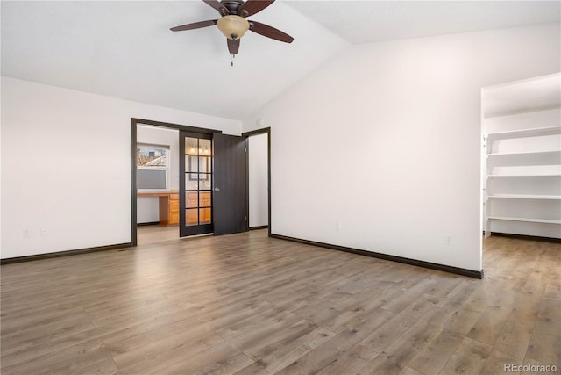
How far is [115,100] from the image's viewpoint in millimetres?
4562

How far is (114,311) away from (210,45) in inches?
131

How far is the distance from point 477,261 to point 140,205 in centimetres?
729

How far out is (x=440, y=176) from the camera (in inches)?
136

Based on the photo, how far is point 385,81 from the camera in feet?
12.9

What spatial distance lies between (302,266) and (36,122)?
421 cm

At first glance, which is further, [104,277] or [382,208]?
[382,208]

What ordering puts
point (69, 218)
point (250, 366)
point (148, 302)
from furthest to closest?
point (69, 218), point (148, 302), point (250, 366)

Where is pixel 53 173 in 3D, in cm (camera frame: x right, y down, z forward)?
(-329, -20, 406)

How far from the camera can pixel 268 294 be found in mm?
2707

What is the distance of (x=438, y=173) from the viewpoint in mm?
3463

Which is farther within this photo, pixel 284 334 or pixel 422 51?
pixel 422 51

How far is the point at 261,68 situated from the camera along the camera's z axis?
4516mm

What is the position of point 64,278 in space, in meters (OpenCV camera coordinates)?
(-2.45, 1.03, 3.16)

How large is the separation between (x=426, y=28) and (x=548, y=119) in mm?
3752

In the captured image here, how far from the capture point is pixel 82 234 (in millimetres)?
4301

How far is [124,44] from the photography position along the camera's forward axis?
11.4 feet

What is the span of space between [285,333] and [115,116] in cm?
436

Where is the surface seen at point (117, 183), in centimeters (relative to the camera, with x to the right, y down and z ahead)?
(-270, -6, 461)

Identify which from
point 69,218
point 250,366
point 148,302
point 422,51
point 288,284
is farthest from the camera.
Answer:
point 69,218

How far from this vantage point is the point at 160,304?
2479 mm

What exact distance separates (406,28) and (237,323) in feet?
12.2
